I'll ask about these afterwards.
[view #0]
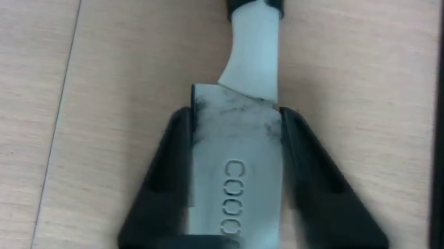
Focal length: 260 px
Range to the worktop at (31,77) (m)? 0.141 m
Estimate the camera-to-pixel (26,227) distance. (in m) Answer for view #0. 0.133 m
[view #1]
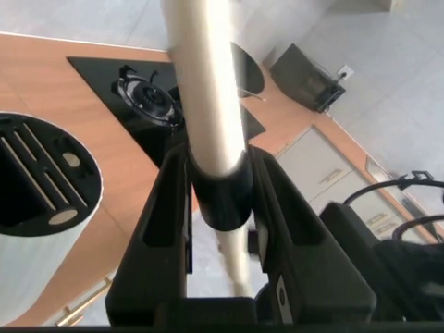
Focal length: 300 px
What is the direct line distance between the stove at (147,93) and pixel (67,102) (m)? 0.257 m
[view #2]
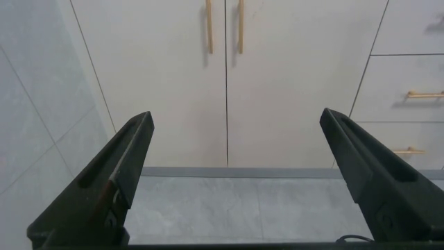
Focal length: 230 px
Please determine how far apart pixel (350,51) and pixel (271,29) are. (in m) 0.237 m
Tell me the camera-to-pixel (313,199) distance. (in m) 0.923 m
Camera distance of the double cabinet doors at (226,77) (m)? 0.686 m
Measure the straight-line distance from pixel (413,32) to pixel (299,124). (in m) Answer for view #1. 0.848 m
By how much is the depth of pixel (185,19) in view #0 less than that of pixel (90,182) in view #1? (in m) 0.138 m
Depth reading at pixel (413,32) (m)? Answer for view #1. 1.701 m
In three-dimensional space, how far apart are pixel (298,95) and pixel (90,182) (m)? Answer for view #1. 1.609 m
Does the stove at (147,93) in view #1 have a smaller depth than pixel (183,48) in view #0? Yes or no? No
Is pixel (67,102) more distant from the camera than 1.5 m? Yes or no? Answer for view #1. No
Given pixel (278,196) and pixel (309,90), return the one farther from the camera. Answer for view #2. Pixel (278,196)
